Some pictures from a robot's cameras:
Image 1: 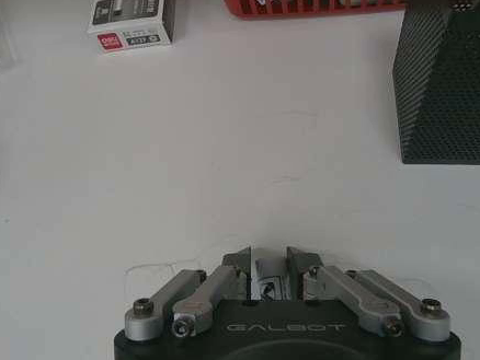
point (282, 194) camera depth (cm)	25
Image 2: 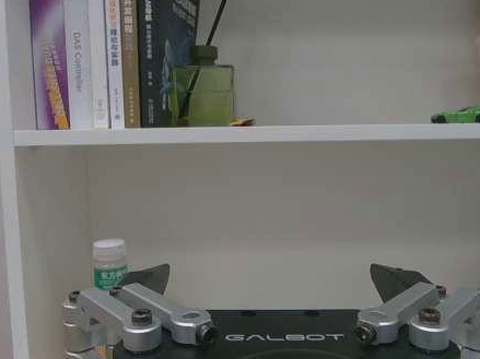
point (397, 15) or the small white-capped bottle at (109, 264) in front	small white-capped bottle at (109, 264)
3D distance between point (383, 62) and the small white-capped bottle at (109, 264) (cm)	54
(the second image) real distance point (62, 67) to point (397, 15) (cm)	53
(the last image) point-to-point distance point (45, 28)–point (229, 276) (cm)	47
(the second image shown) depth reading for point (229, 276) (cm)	75
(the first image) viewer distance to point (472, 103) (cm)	19
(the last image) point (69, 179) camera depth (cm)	65
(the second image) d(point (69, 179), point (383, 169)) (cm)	51
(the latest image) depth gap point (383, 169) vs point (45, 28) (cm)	20
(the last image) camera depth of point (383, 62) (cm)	72
